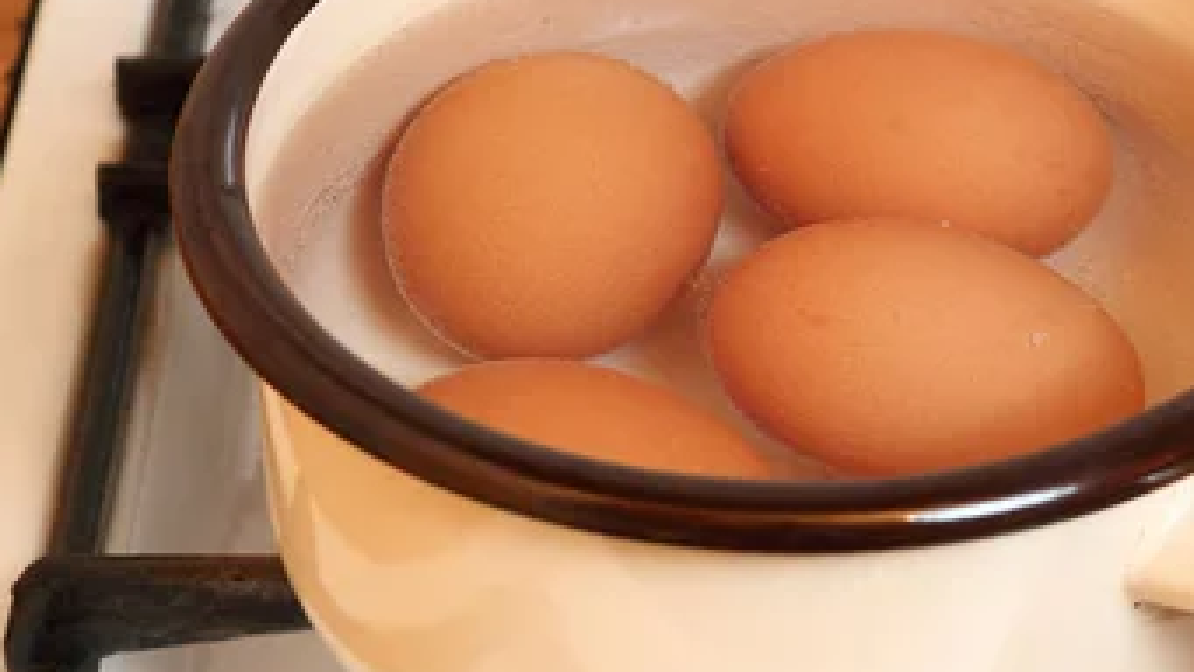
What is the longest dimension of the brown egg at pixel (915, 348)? 2.4 inches
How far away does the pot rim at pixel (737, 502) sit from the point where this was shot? 17.6 inches
